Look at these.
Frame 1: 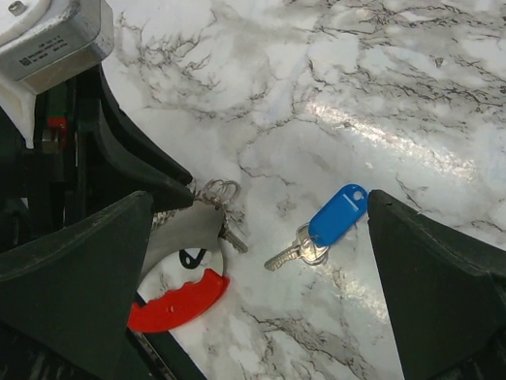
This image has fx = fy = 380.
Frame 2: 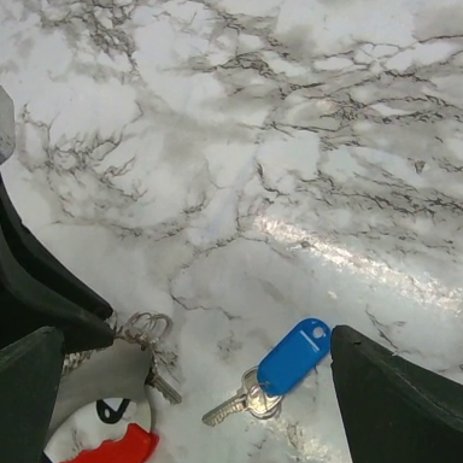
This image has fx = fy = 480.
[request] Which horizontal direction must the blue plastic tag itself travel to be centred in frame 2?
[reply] Left.
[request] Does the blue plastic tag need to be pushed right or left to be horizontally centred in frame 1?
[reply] Left.
